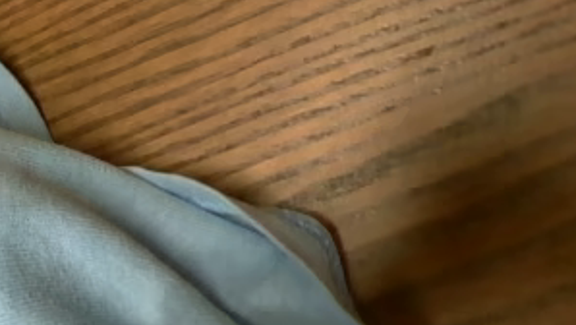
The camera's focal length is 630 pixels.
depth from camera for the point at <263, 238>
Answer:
About 5.1 in
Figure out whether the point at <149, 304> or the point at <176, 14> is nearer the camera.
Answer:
The point at <149, 304>
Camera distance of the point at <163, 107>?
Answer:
About 5.7 in
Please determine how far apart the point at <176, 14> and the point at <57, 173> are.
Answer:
About 1.8 in
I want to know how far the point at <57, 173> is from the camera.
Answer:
About 5.1 in
